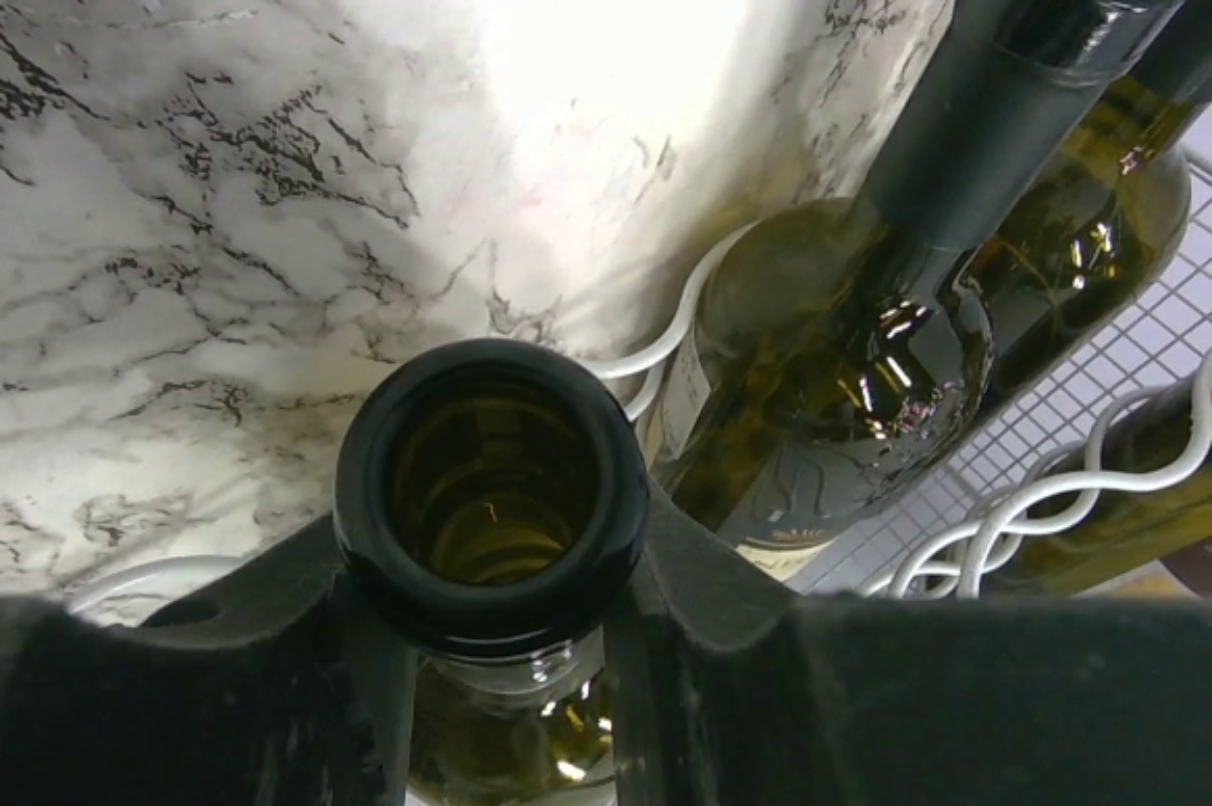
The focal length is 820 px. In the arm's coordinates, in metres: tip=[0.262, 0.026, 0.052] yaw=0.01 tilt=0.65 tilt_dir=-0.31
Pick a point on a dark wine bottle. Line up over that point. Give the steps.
Dark wine bottle: pixel (1094, 231)
Spot straight below the gripper: (406, 305)
Gap right in the image ≈ 0.173 m
Gap up in the image ≈ -0.042 m, ignoring height (the point only appears above the landing spot because of the viewpoint)
Image right, in the arm's axes = (cos(yaw), sin(yaw)) = (cos(0.01), sin(0.01)) = (1.000, 0.010)
Image up, in the arm's axes = (-sin(yaw), cos(yaw)) = (-0.010, 1.000)
Move = gap right × image right + gap up × image up = 0.173 × (1.000, 0.010) + (-0.042) × (-0.010, 1.000) = (0.173, -0.040) m
New position = tip + move = (0.262, 0.026) + (0.173, -0.040) = (0.435, -0.014) m
Length of the move = √(0.173² + (-0.040)²) = 0.178 m
Already lined up (within 0.02 m)? 0.178 ≥ 0.02, so no
